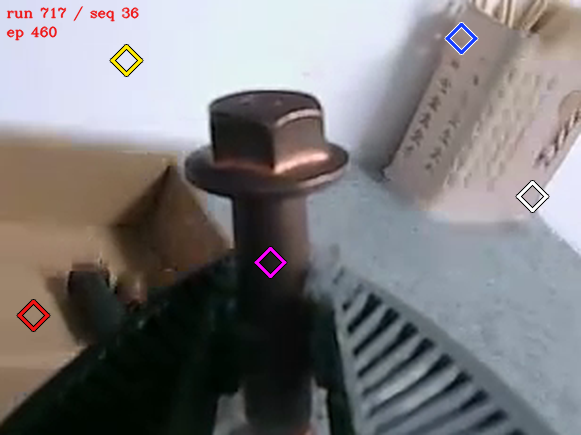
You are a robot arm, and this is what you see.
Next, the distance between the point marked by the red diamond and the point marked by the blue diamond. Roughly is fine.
roughly 381 mm
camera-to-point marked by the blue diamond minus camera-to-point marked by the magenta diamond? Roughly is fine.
roughly 509 mm
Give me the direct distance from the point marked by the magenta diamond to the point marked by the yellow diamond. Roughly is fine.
roughly 437 mm
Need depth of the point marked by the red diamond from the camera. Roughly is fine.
roughly 382 mm
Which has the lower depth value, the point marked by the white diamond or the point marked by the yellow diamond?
the point marked by the yellow diamond
